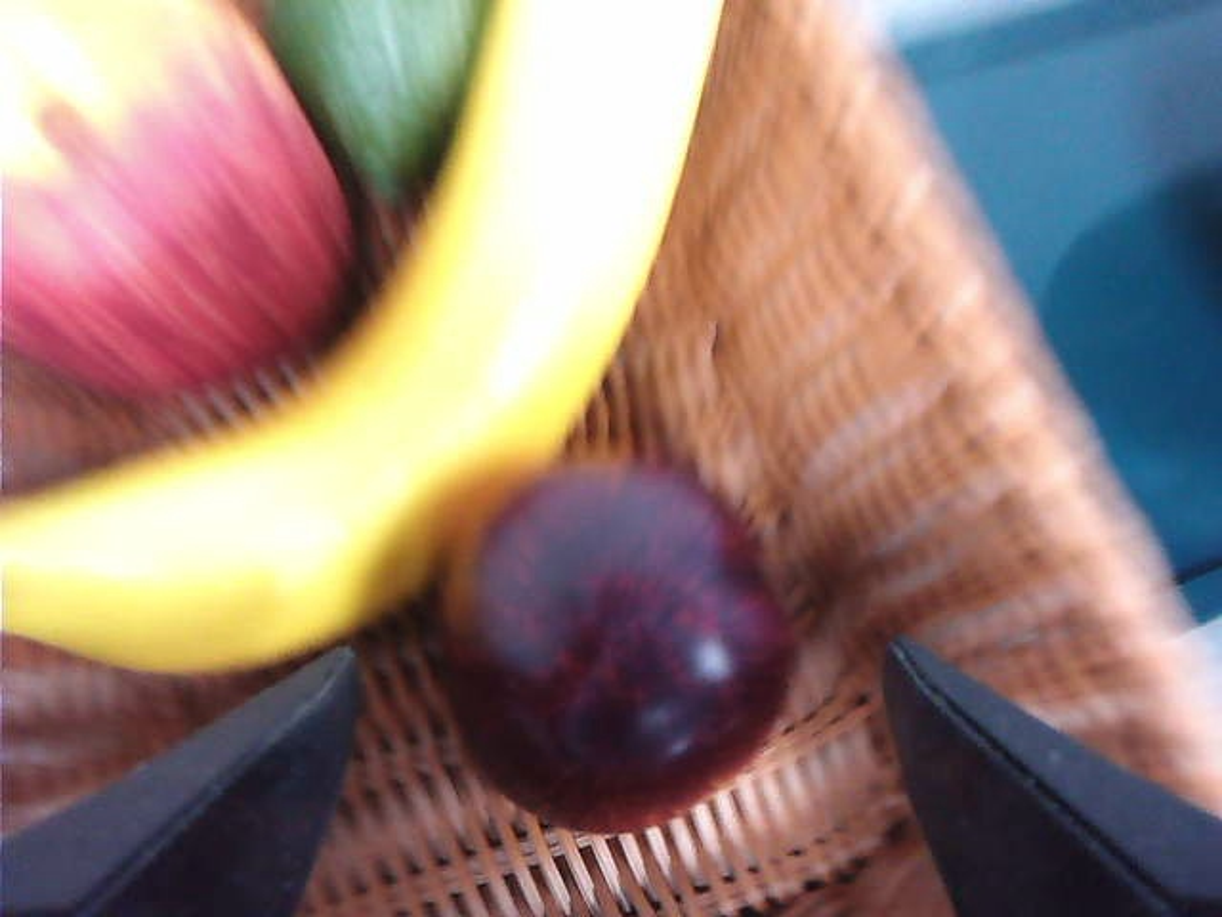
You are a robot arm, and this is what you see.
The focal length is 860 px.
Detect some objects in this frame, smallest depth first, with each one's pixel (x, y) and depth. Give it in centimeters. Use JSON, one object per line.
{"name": "dark purple plum", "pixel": [615, 646], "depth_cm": 12.1}
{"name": "red yellow apple", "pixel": [174, 218], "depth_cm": 13.6}
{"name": "yellow banana", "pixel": [474, 362], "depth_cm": 14.9}
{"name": "green fruit", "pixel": [384, 81], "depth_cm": 16.6}
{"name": "brown wicker basket", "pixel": [825, 331], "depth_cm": 17.0}

